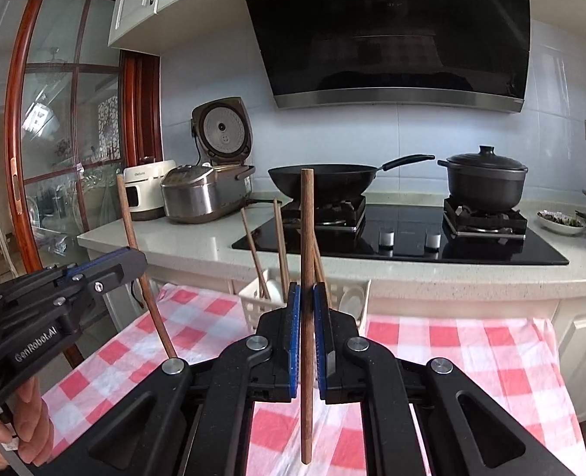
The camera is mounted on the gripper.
**Question:** Give me the depth of point (395, 259). Give it in millimetres. Number only.
**Answer:** 500

**Question:** camera to point (93, 166) distance pls
Give it in millimetres. Number only.
**Answer:** 1071

**Question:** From this vantage point, how far off is point (326, 250) (millimetres)? Number only.
**Answer:** 567

**Question:** Which object has the greater depth, point (258, 160) or point (465, 229)?
**Answer:** point (258, 160)

**Question:** Measured from the camera, is point (416, 150) farther than point (436, 97)? (yes/no)
**Answer:** Yes

**Question:** Find the distance between point (395, 259) and point (416, 150). Give it in millimetres. Number only.
**Answer:** 578

